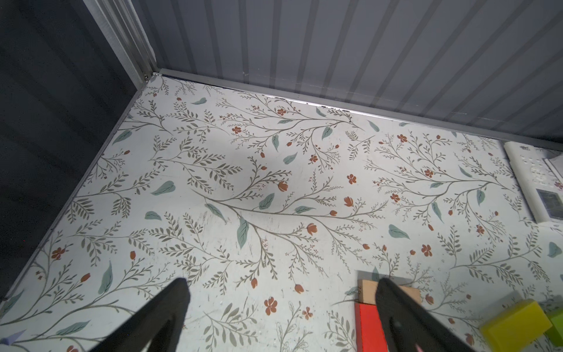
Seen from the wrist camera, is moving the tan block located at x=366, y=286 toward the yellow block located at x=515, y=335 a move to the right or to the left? Right.
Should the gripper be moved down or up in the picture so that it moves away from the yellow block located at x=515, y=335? Up.
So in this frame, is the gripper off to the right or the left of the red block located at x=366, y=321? Left.
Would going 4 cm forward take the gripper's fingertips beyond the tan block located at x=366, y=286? Nope.
